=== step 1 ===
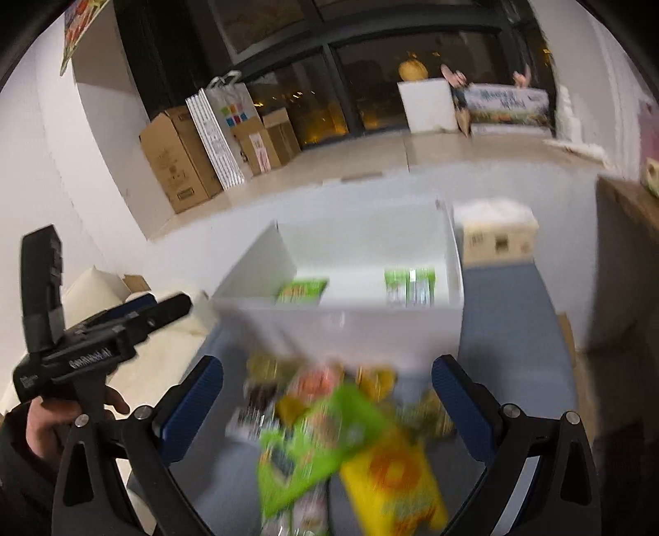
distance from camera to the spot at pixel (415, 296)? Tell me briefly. 34.3 cm, roughly.
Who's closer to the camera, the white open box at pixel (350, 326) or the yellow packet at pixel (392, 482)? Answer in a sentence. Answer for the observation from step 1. The closer one is the yellow packet.
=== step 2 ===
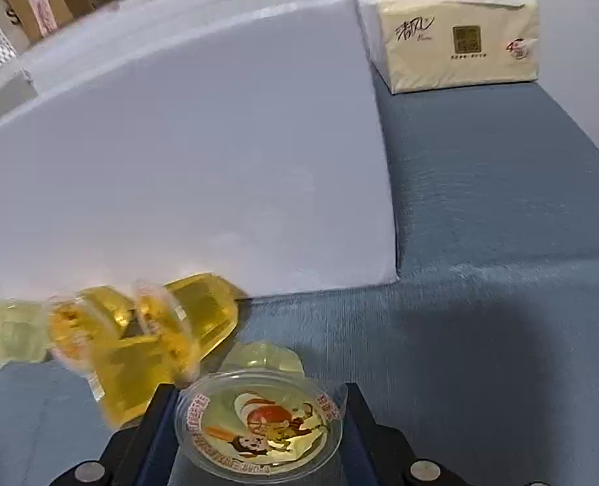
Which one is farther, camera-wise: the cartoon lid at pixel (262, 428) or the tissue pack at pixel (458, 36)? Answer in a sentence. The tissue pack is the farther one.
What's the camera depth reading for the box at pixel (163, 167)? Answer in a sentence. It's about 13.1 cm away.
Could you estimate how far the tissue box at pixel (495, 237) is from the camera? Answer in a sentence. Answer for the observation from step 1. The depth is 31.0 cm.
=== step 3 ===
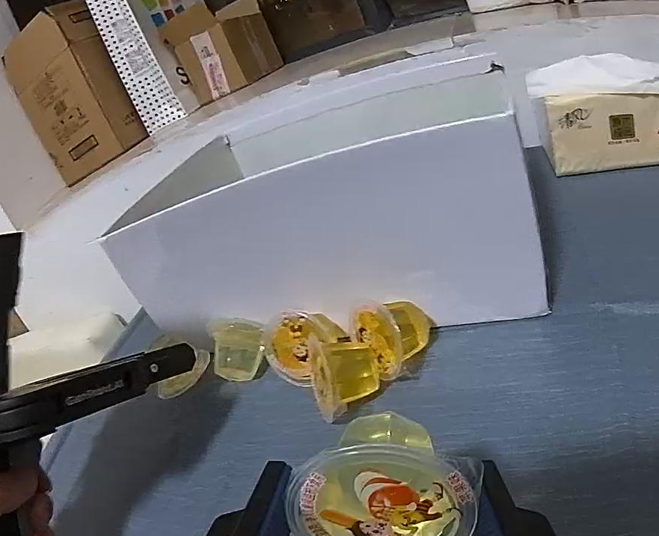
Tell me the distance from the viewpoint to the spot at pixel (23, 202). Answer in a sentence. It's 86.9 cm away.
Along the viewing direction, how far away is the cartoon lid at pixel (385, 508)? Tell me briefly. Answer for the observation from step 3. Estimated at 9.4 cm.
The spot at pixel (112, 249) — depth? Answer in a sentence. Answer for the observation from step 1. It's roughly 90.3 cm from the lens.
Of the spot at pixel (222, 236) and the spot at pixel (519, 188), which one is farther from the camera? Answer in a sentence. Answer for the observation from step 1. I think the spot at pixel (222, 236).
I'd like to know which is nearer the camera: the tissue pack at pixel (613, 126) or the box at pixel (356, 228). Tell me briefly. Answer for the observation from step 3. Closer: the box
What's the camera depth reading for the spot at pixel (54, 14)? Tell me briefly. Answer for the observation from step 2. About 61.5 cm from the camera.
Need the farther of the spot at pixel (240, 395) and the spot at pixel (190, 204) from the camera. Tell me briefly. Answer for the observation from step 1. The spot at pixel (190, 204), by depth.
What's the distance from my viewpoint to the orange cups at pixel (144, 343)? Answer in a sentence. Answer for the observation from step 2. The depth is 14.8 cm.
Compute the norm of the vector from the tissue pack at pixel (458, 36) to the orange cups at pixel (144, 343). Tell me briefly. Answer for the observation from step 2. Around 29.3 cm.
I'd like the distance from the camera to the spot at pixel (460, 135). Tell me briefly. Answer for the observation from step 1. Approximately 56.1 cm.
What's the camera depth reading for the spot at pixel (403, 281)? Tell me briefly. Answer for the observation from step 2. Roughly 17.5 cm from the viewpoint.
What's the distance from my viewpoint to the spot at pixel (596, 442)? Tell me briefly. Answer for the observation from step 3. 16.5 cm.
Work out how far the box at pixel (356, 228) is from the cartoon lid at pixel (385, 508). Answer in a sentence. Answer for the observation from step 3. It comes to 16.7 cm.
